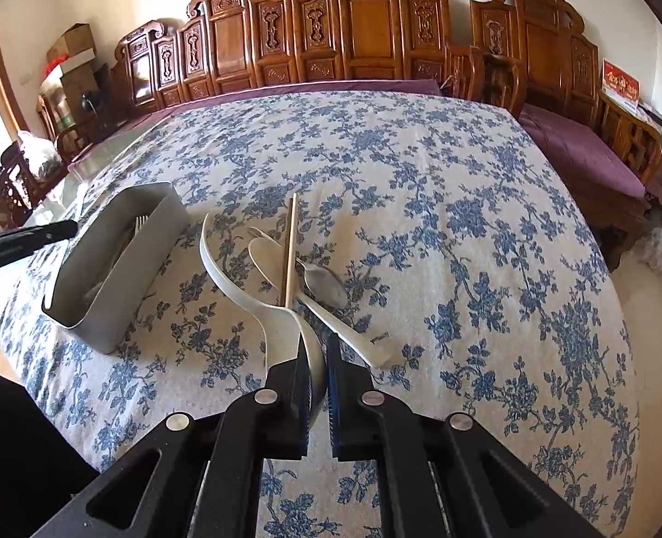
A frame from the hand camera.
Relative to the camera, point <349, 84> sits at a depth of 99.4 cm.
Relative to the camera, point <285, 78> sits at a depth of 113.0 cm.
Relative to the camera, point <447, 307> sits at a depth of 21.7 cm.
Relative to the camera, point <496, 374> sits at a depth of 17.6 cm.
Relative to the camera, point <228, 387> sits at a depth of 19.1 cm.
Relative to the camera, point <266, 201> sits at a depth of 32.7 cm.
